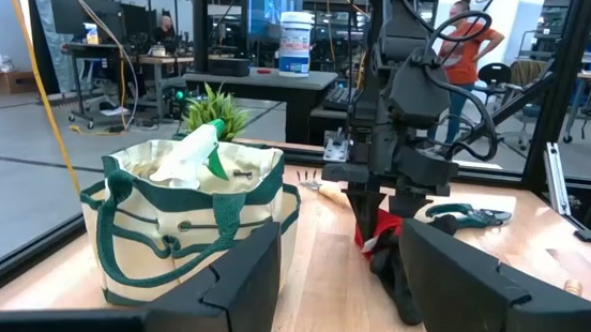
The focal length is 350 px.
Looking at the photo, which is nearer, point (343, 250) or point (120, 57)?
point (343, 250)

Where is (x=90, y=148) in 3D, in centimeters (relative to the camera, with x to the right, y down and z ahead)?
(-209.8, -18.0, 359.7)

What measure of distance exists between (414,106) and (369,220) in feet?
0.480

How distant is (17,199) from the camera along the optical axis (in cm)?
243.6

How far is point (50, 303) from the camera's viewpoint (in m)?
0.339

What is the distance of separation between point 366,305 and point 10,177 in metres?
3.371

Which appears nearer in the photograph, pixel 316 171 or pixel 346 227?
pixel 346 227

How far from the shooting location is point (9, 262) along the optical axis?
0.378 m

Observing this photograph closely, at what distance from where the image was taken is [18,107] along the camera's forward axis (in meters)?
5.134

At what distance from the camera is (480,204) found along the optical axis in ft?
2.037

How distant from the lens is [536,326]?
50 mm

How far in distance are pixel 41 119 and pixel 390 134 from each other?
539.9 centimetres

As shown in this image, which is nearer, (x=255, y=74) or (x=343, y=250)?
(x=343, y=250)

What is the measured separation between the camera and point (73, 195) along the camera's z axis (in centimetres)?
254.7

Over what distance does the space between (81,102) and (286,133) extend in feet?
14.251

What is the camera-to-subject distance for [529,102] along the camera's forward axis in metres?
0.655

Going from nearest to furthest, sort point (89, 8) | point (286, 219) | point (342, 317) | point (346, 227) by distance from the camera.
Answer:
point (286, 219), point (342, 317), point (346, 227), point (89, 8)

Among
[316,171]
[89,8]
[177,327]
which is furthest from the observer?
[89,8]

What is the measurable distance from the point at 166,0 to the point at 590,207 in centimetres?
569.7

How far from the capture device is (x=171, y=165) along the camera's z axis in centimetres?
27.7

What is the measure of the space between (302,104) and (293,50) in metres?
0.227

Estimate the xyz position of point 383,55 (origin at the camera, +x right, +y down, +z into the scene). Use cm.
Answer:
(10.4, -13.0, 40.4)

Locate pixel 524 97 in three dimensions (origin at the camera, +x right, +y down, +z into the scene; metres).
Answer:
(0.441, -0.131, 0.652)
